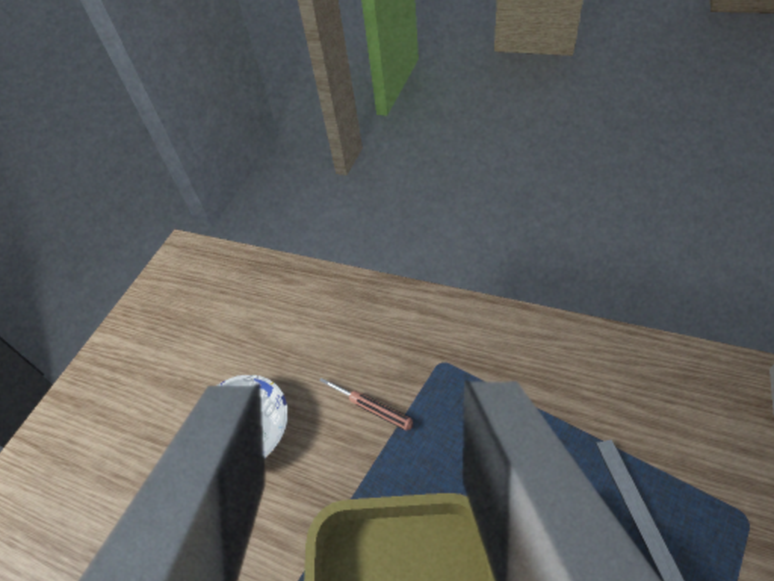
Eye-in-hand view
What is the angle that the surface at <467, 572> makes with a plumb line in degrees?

90

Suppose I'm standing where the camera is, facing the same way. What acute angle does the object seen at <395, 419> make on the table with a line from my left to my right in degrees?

30

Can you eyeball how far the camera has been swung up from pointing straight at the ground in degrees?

38

